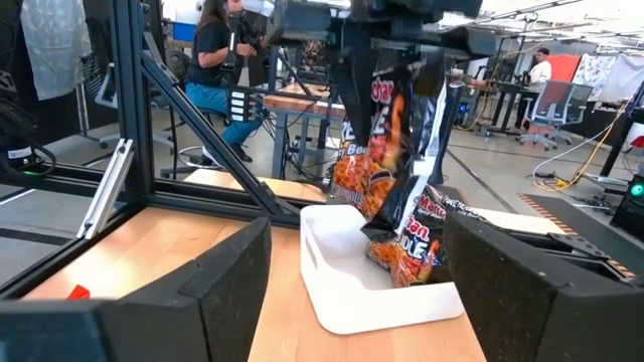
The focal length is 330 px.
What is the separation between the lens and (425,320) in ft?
1.163

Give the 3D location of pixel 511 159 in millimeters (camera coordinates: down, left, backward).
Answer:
(-277, -2667, -4512)

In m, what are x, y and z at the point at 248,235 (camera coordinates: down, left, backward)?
(0.016, 0.020, -0.089)

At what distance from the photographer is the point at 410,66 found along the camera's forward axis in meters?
0.255

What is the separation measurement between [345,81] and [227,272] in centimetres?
22.0

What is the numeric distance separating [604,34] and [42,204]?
18.084 ft

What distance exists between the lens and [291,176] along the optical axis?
236.3 cm

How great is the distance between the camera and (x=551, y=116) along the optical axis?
4.040m

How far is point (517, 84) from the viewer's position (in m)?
4.097

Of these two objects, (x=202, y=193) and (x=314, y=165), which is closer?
(x=202, y=193)

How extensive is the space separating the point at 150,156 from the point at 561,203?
375.6 centimetres

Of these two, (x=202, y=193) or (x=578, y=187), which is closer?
(x=202, y=193)

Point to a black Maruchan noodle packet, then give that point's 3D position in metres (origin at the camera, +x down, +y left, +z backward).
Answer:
[399,141], at (-0.029, -0.060, -0.247)

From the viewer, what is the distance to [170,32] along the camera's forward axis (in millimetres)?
3488

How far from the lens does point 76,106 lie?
2814 millimetres

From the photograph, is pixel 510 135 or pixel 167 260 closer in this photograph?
pixel 167 260

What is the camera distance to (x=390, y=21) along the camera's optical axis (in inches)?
9.43

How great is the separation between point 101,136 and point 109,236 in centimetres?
324.2
